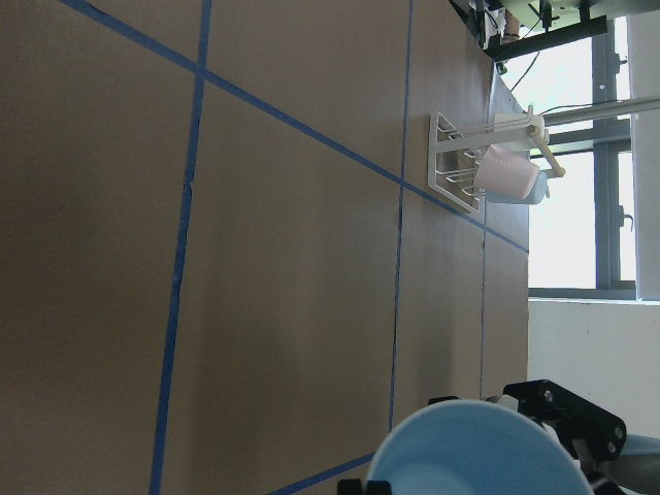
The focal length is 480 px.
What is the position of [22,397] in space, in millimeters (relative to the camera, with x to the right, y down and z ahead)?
(-197, 94, 305)

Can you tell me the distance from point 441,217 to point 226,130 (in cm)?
51.7

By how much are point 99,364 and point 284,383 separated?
21.0 centimetres

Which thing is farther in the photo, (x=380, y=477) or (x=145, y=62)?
(x=145, y=62)

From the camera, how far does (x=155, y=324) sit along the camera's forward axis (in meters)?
0.39

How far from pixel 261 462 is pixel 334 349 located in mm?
160

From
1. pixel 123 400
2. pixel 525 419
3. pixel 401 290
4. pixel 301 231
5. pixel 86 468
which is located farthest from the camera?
pixel 401 290

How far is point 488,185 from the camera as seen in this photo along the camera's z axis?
0.78 m

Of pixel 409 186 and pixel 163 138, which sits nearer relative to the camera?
pixel 163 138

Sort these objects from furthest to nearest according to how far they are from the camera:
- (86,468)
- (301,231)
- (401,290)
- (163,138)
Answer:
(401,290) > (301,231) > (163,138) > (86,468)

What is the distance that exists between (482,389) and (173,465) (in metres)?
0.79

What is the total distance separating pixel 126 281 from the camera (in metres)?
0.37

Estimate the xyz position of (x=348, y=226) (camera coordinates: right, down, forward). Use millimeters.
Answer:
(22, -31, 618)

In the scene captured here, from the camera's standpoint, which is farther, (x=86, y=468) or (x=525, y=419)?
(x=86, y=468)

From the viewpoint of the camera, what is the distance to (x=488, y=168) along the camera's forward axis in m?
0.77

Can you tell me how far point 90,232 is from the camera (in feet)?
1.13

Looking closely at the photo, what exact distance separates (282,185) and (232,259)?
0.350 ft

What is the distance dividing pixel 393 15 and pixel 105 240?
0.58 m

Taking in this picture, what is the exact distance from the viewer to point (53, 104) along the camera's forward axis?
324mm

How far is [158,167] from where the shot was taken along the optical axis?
0.39 metres

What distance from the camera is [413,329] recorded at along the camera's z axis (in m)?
0.77

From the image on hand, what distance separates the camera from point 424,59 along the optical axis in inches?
32.46

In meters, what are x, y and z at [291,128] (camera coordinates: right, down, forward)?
(-0.043, -0.135, 0.529)
